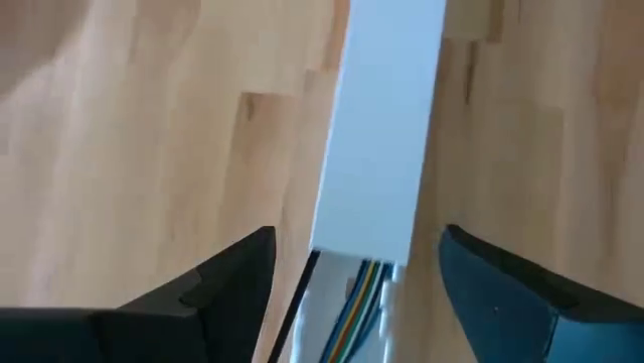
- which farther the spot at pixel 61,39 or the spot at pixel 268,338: The spot at pixel 61,39.
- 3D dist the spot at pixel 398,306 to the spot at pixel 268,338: 3.5 inches.
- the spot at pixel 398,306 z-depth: 8.4 inches.
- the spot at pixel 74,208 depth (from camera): 9.4 inches.
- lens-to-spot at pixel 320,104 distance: 9.2 inches.
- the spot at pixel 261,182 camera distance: 9.0 inches.
